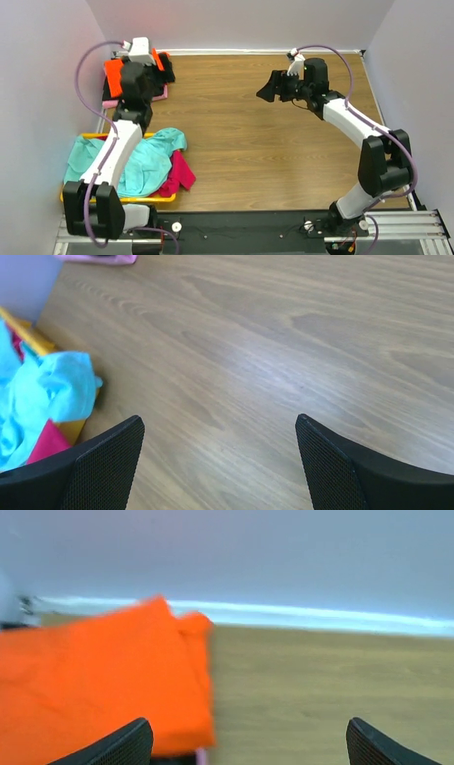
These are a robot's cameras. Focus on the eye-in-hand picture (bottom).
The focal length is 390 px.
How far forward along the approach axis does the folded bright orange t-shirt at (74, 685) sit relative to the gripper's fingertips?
6.3 inches.

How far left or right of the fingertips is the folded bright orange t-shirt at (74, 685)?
7.2 inches left.

